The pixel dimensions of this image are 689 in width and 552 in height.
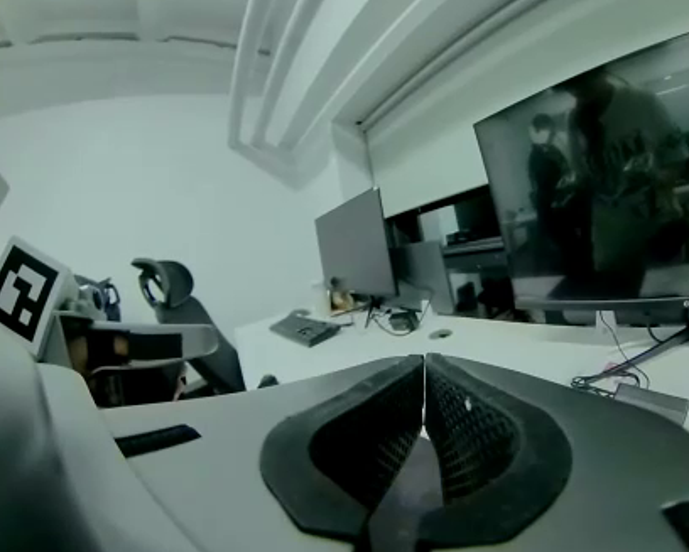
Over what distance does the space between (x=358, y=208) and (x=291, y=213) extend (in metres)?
1.198

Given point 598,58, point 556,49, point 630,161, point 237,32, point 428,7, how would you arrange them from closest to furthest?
point 630,161, point 598,58, point 556,49, point 428,7, point 237,32

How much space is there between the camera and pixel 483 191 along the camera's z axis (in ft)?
2.682

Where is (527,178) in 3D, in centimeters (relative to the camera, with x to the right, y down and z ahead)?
(28.0, -15.0, 30.5)

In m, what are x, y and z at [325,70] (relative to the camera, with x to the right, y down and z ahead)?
(-0.164, -1.022, 1.068)

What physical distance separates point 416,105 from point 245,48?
824mm

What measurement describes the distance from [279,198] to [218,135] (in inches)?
26.50

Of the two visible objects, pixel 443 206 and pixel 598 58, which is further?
pixel 443 206

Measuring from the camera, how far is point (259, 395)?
0.263ft

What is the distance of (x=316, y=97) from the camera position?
1293 mm

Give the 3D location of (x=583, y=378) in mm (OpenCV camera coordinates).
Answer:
(334, 174, 261)

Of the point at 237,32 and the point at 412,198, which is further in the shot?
the point at 237,32

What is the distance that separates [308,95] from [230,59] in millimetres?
1228

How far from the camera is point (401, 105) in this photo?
102.9 cm

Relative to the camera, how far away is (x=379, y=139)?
4.090 feet

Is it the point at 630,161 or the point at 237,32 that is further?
the point at 237,32

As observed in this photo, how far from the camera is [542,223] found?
30.7 cm

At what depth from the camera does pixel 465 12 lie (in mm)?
502

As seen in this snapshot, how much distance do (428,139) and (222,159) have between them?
1.536 metres

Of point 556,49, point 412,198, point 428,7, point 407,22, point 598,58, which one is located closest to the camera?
point 598,58

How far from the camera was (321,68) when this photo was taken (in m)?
1.062

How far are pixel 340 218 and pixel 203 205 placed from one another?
4.042ft

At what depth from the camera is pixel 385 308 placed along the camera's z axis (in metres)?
1.055
